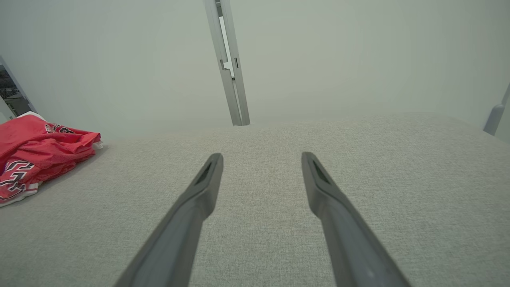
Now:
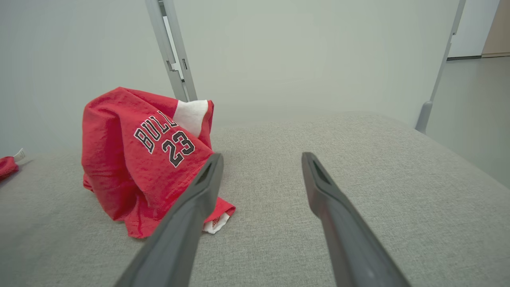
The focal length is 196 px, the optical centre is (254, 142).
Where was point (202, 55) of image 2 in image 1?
[253, 54]
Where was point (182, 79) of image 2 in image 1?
[233, 77]
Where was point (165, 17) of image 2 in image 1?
[221, 18]
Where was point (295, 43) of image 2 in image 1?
[348, 40]
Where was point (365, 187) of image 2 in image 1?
[441, 193]
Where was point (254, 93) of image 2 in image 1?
[301, 91]
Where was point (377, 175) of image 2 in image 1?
[453, 182]
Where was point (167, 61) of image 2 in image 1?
[220, 60]
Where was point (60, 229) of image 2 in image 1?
[138, 207]
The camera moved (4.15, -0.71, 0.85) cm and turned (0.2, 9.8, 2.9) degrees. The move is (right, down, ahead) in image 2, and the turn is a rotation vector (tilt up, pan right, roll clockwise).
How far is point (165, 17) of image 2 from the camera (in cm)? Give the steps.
Same point in image 1: (221, 18)
Lens distortion: small
Corrected for the turn = (221, 18) rotated by (-0.2, -9.8, -2.9) degrees = (179, 16)
Shift in x = 179 − 165 = 14 px
Pixels from centre = 179 − 254 = -75 px
Depth = (focal length × move right − pixels from centre × move ahead) ÷ shift = (196 × 4.15 − (-75) × 0.85) ÷ 14 = (813.4 − (-63.75)) ÷ 14 = 877.15 ÷ 14 = 62.7 cm
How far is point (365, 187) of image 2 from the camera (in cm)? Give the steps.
Same point in image 1: (441, 193)
Lens distortion: too large to triangulate
Depth by eye ≈ 25.8 cm
